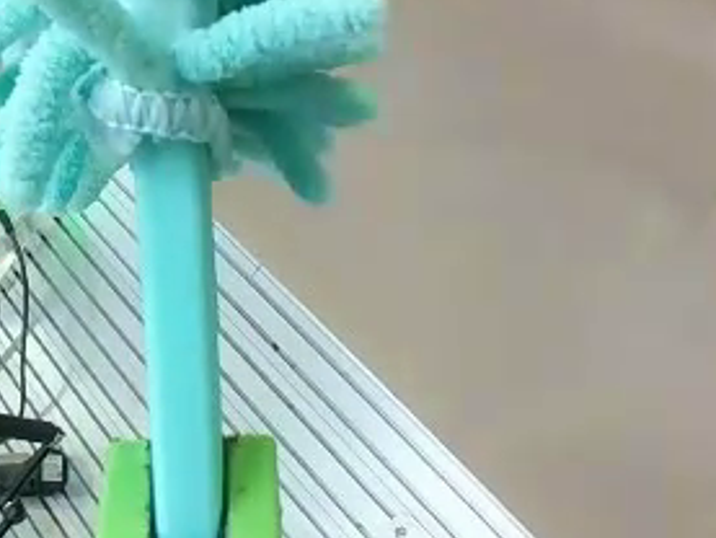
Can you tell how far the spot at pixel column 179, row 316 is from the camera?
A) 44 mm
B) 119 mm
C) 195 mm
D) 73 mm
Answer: B)
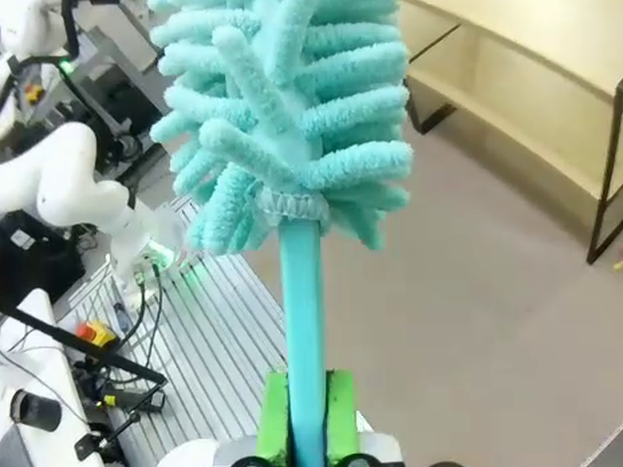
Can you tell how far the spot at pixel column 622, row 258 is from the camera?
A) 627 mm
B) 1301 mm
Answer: A)
